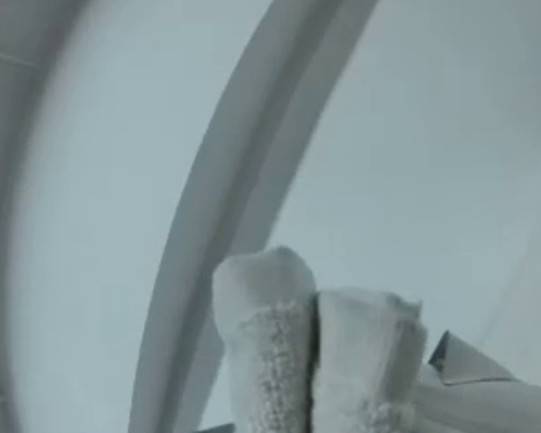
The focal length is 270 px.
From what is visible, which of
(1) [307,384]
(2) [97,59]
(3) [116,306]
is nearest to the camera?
(1) [307,384]

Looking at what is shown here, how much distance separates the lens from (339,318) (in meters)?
0.07

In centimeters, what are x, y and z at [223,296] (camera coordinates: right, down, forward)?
(-1.5, 2.5, 8.4)

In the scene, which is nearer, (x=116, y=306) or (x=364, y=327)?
(x=364, y=327)

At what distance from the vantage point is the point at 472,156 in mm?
492

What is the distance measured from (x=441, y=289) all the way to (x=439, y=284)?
1.2 centimetres

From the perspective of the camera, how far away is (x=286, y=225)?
2.126 feet

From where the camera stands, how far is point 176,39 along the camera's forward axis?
70.7 cm

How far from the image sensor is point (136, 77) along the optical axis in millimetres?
761

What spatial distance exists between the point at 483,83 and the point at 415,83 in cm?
15.1

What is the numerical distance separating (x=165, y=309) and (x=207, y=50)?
2.078 ft

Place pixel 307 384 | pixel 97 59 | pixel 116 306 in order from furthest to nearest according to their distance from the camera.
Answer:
pixel 97 59 → pixel 116 306 → pixel 307 384

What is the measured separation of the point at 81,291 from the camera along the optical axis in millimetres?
774

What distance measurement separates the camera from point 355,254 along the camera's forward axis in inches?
22.38

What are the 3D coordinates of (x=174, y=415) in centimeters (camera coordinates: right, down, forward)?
(-34.0, 63.4, 74.5)

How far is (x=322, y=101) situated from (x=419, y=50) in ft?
0.85

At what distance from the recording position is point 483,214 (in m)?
0.47

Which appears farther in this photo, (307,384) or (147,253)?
(147,253)

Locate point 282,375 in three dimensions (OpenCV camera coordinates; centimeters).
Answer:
(0.2, 4.1, 6.4)

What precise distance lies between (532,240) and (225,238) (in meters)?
0.71

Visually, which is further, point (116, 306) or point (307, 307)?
point (116, 306)

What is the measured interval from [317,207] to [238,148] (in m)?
0.24

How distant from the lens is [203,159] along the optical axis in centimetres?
61.5
